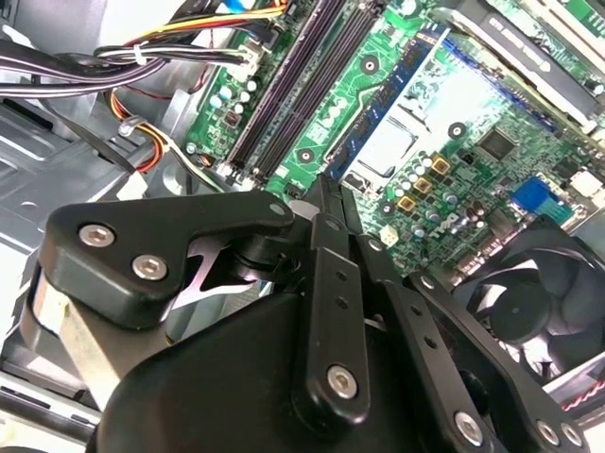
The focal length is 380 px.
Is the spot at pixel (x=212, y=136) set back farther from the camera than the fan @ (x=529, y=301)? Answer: Yes.
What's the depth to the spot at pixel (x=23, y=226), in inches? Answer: 6.4 inches.
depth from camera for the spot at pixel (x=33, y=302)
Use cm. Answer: 8.0 centimetres.
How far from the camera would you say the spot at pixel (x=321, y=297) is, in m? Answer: 0.083 metres.
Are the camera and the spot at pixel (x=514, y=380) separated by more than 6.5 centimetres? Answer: Yes.
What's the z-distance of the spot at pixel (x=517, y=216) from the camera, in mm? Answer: 278 millimetres.
